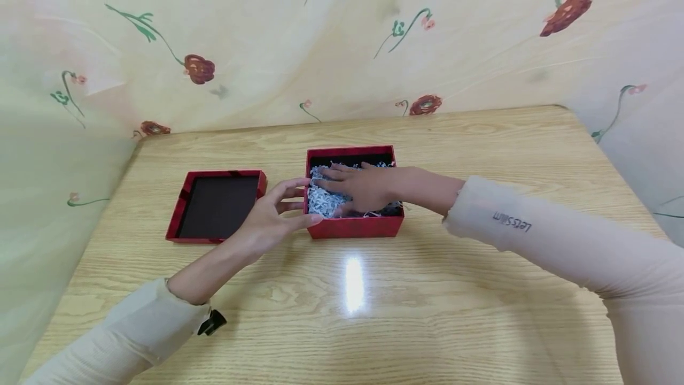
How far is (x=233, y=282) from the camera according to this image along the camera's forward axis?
42.3cm

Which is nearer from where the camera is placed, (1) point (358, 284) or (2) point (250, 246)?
(2) point (250, 246)

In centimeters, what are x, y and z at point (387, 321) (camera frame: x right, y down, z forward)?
(7.9, 20.9, 37.0)

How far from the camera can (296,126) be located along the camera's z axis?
0.61 m

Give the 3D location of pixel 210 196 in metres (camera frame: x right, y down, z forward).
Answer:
(-0.263, 0.010, 0.542)

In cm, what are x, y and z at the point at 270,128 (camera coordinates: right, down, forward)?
(-15.3, -17.2, 61.2)

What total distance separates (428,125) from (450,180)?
0.33 meters

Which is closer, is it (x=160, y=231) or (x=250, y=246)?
(x=250, y=246)

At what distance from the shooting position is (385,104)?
56.3 centimetres

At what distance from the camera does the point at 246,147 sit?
577 millimetres

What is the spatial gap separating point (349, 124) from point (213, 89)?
0.30m

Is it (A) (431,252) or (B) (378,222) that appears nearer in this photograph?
(B) (378,222)

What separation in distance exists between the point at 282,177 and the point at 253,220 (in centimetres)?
21.4

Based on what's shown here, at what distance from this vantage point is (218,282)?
29.2 centimetres

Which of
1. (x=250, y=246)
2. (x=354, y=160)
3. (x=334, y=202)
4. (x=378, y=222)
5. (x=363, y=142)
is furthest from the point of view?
(x=363, y=142)

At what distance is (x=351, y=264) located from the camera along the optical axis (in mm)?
419

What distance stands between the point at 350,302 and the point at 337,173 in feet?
0.73

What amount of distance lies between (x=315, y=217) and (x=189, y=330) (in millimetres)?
201

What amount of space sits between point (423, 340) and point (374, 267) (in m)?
0.12

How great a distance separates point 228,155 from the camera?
0.57 metres

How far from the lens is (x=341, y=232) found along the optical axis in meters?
0.41

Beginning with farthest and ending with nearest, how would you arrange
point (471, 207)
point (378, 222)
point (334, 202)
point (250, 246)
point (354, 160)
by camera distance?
1. point (354, 160)
2. point (334, 202)
3. point (378, 222)
4. point (250, 246)
5. point (471, 207)

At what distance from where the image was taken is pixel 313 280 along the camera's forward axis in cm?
41.2
